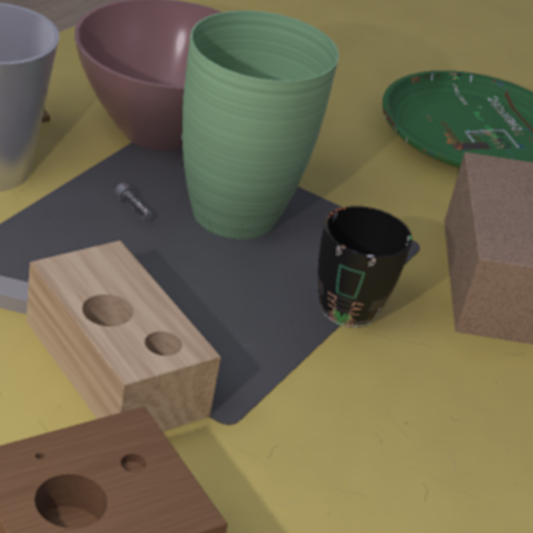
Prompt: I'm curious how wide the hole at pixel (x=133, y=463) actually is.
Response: 13 mm

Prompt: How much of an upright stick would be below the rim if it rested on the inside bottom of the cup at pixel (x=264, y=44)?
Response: 131 mm

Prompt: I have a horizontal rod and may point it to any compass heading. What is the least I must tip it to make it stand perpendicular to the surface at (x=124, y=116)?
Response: 31 deg

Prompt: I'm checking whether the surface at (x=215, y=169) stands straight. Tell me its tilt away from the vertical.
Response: 8 deg

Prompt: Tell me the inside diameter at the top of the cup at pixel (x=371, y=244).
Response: 52 mm

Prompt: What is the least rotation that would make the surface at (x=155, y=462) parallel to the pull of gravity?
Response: 90 deg

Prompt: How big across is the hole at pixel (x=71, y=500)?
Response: 34 mm

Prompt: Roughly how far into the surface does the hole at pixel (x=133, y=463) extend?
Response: 5 mm

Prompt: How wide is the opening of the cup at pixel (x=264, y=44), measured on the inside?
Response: 95 mm

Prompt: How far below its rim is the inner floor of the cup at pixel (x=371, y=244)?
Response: 56 mm

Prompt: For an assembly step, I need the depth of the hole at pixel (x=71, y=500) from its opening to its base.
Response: 22 mm

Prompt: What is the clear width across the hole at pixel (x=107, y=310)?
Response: 30 mm

